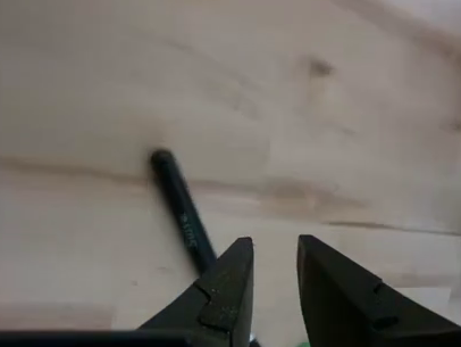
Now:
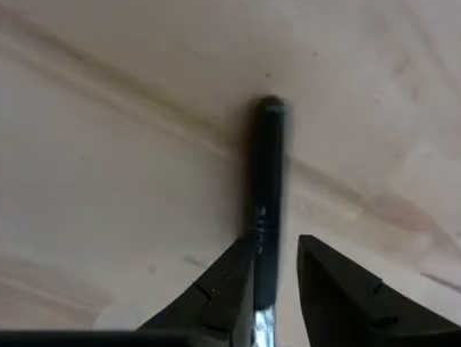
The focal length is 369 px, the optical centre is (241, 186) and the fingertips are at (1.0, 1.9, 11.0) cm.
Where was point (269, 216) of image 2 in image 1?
[190, 219]
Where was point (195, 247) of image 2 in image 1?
[157, 258]
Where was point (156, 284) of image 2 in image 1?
[142, 293]
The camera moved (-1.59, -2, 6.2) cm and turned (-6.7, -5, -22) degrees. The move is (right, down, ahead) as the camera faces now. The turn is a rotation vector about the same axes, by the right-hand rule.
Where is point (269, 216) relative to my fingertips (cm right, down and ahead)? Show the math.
Match in image 1: (190, 219)
Lens distortion: small
Without the rotation = (190, 219) rotated by (6.7, 5, 22) degrees = (221, 161)
Parallax in y = 161 - 216 = -55 px
Pixels from centre = 161 - 186 = -25 px
Depth = (focal length · move down - pixels from centre · move ahead) / parallax = (369 · (-2) - (-25) · 6.2) / (-55) = (-738 - (-155)) / (-55) = -583 / (-55) = 10.6 cm
Right of the camera = (x - centre x) · depth / focal length = (269 - 241) · 10.6 / 369 = 0.8 cm
Down from the camera = (y - centre y) · depth / focal length = (216 - 186) · 10.6 / 369 = 0.9 cm
From the fingertips = (right, down, depth) - fingertips = (0.8, 0.9, 10.6) - (1.0, 1.9, 11.0) = (-0.2, -1.0, -0.4) cm
Would closing now pinch that exact spot? maybe
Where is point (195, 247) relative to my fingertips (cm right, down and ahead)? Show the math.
Match in image 1: (157, 258)
Lens distortion: small
Without the rotation = (157, 258) rotated by (6.7, 5, 22) degrees = (178, 185)
Parallax in y = 185 - 247 = -62 px
Pixels from centre = 185 - 186 = -1 px
Depth = (focal length · move down - pixels from centre · move ahead) / parallax = (369 · (-2) - (-1) · 6.2) / (-62) = (-738 - (-6.2)) / (-62) = -731.8 / (-62) = 11.8 cm
Right of the camera = (x - centre x) · depth / focal length = (195 - 241) · 11.8 / 369 = -1.5 cm
Down from the camera = (y - centre y) · depth / focal length = (247 - 186) · 11.8 / 369 = 2.0 cm
From the fingertips = (right, down, depth) - fingertips = (-1.5, 2.0, 11.8) - (1.0, 1.9, 11.0) = (-2.5, 0.1, 0.8) cm
Would closing now pinch that exact spot? maybe
